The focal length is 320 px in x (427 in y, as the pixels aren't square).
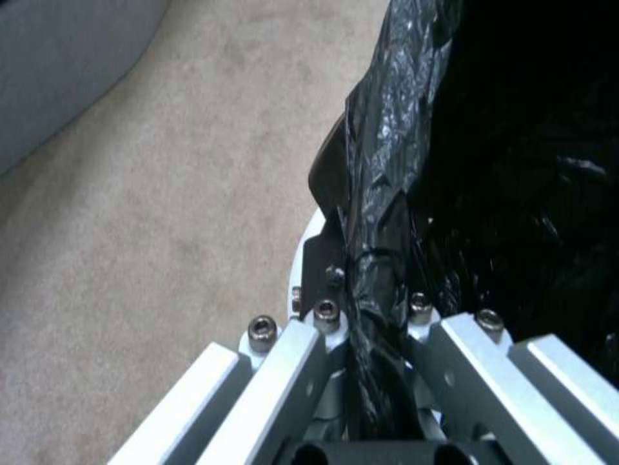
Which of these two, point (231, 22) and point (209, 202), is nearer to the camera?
point (209, 202)

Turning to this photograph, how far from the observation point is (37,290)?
1.535ft

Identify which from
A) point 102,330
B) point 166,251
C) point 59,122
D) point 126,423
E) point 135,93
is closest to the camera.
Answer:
point 126,423

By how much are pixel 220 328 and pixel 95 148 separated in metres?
0.383

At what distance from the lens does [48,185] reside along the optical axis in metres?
0.551

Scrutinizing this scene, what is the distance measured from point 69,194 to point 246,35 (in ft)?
1.588

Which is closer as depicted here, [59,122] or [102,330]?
[102,330]

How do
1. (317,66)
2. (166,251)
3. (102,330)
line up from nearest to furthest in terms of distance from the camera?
(102,330) < (166,251) < (317,66)

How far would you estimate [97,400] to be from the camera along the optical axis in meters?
0.409

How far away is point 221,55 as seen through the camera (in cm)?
75.2

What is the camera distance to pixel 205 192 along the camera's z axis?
0.569 m

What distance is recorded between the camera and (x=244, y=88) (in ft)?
2.315

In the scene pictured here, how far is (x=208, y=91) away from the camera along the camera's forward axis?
693 millimetres

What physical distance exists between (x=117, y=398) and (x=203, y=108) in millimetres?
442

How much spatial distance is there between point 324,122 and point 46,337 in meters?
0.545

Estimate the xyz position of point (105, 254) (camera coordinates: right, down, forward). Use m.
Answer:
(-0.324, 0.021, 0.502)

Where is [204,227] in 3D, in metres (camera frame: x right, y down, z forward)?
(-0.177, -0.013, 0.537)

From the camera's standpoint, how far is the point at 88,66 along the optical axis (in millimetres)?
596

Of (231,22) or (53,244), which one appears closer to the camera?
(53,244)

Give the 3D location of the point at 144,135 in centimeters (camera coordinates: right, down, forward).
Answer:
(-32.3, -14.9, 62.0)

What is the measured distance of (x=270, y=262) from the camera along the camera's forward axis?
0.513 meters

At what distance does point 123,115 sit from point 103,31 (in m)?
0.118

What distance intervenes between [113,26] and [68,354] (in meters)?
0.471
